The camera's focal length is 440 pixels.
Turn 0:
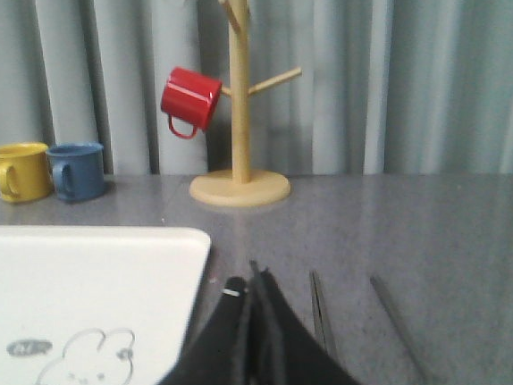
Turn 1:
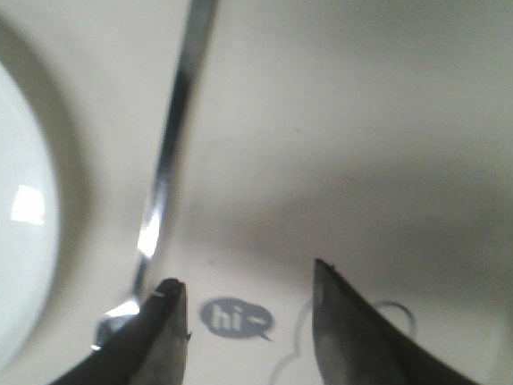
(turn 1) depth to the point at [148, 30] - 16.8 centimeters
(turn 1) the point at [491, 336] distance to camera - 18.6 centimeters
